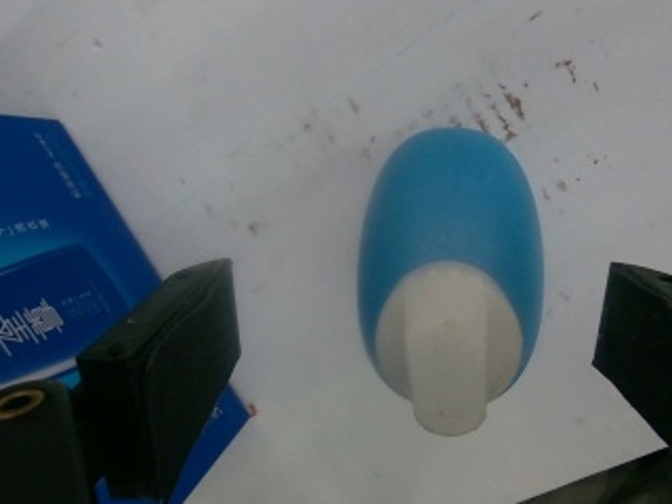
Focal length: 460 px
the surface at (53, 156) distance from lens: 12 inches
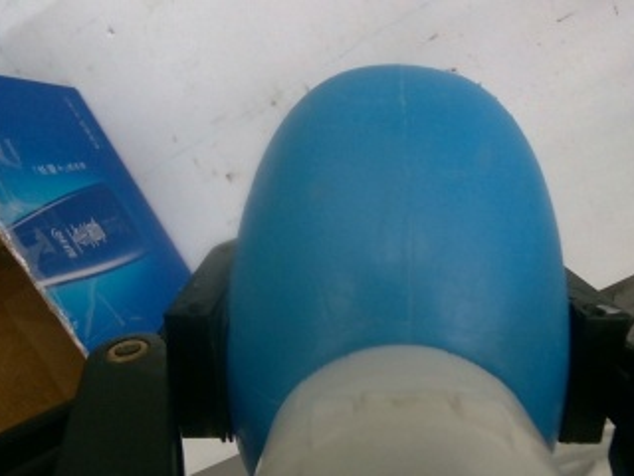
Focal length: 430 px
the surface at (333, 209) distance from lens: 3 inches
